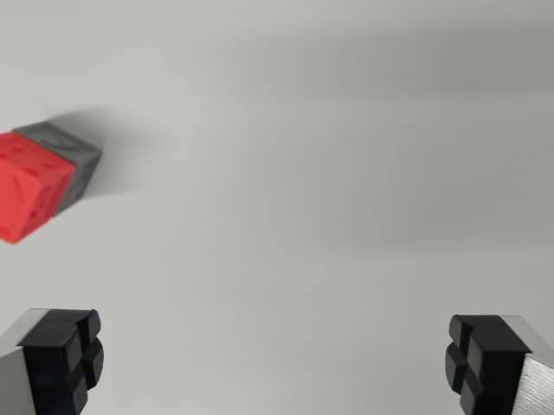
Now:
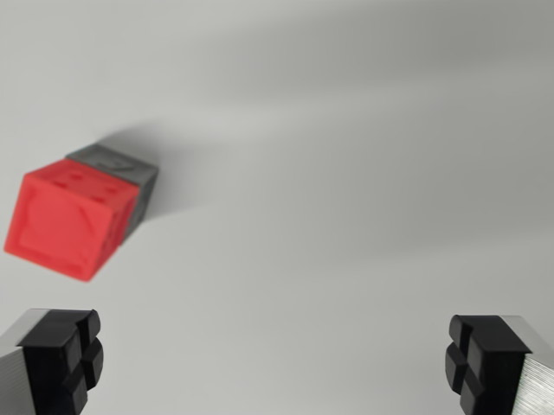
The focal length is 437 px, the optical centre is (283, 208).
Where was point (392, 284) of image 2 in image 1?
[305, 283]
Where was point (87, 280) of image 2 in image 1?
[14, 243]
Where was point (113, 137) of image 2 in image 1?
[63, 118]
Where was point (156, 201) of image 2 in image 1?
[96, 180]
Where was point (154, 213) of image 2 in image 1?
[93, 191]
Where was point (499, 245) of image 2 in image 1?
[402, 260]
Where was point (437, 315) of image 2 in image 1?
[343, 315]
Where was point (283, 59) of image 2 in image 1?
[226, 69]
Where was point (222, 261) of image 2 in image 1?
[152, 244]
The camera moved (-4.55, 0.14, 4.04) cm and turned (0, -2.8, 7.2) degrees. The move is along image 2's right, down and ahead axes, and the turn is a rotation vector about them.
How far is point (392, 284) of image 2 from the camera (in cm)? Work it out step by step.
In image 1: (305, 283)
Lens distortion: small
Corrected for the turn = (305, 283) rotated by (0, 2.8, -7.2) degrees = (336, 279)
Shift in x = 336 - 392 = -56 px
Pixels from centre = 336 - 283 = 53 px
Depth = (focal length * move right - pixels from centre * move ahead) / shift = (437 * (-4.55) - 53 * 4.04) / (-56) = (-1988.35 - 214.12) / (-56) = -2202.47 / (-56) = 39.3 cm
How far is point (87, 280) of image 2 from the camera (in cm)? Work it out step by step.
In image 1: (14, 243)
Lens distortion: small
Corrected for the turn = (14, 243) rotated by (0, 2.8, -7.2) degrees = (49, 273)
Shift in x = 49 - 87 = -38 px
Pixels from centre = 49 - 283 = -234 px
Depth = (focal length * move right - pixels from centre * move ahead) / shift = (437 * (-4.55) - (-234) * 4.04) / (-38) = (-1988.35 - (-945.36)) / (-38) = -1042.99 / (-38) = 27.4 cm
